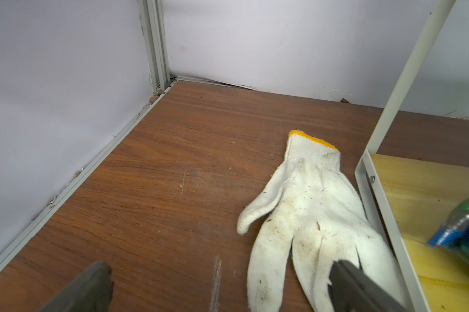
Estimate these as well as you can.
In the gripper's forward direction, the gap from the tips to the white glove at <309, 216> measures 97 millimetres.
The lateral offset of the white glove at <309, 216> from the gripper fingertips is 85 millimetres right.
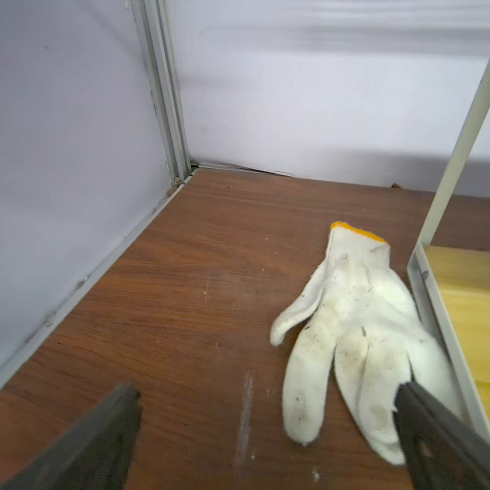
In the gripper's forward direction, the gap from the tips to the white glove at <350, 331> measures 97 millimetres.
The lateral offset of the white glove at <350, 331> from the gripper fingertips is 67 millimetres right.
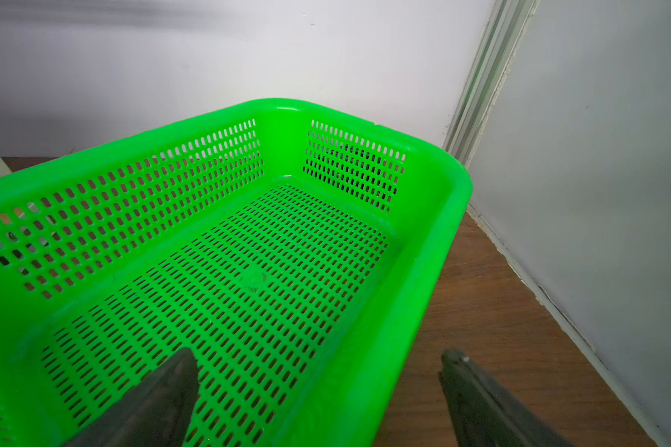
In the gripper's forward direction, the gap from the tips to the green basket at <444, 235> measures 86 millimetres.
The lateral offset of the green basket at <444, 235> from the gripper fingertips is 83 millimetres right.
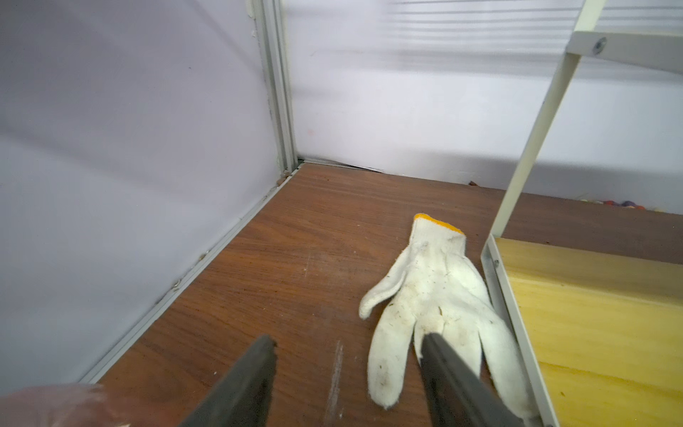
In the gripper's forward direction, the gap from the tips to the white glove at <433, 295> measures 104 millimetres.
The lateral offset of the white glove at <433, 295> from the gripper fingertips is 83 millimetres right.
